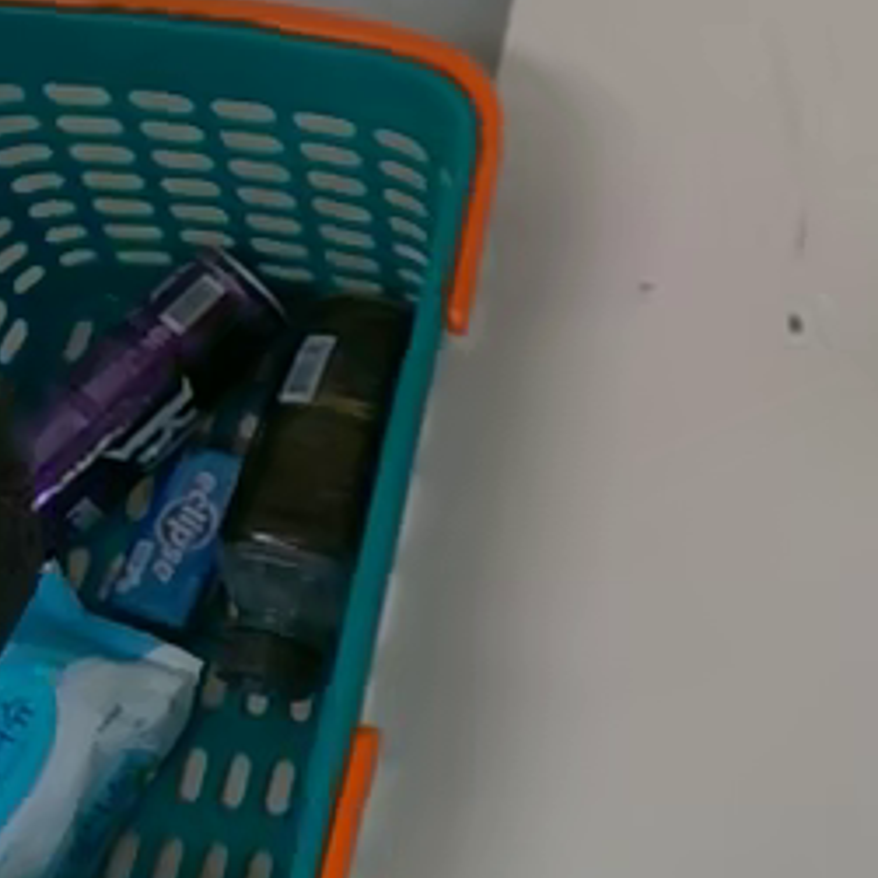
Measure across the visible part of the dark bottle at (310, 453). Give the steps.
Real size ≈ 16.3 cm
Edges: (256, 688), (346, 300)
Apparent size = √((346 − 256)² + (688 − 300)²) = 398 px
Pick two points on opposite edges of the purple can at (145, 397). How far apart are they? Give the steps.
Real size ≈ 5.3 cm
Edges: (94, 346), (183, 435)
Apparent size = √((183 − 94)² + (435 − 346)²) = 126 px
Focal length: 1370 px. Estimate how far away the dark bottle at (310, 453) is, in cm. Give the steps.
Distance = focal length × real size ÷ apparent size = 1370 × 16.3 ÷ 398 = 56.1 cm
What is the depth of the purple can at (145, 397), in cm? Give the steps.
Distance = focal length × real size ÷ apparent size = 1370 × 5.3 ÷ 126 = 57.6 cm
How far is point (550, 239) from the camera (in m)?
0.517
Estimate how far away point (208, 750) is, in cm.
55.0
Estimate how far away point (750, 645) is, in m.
0.444
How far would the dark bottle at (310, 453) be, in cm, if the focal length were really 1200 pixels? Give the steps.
Distance = focal length × real size ÷ apparent size = 1200 × 16.3 ÷ 398 = 49.1 cm
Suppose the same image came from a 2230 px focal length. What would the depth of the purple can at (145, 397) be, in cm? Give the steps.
Distance = focal length × real size ÷ apparent size = 2230 × 5.3 ÷ 126 = 93.8 cm
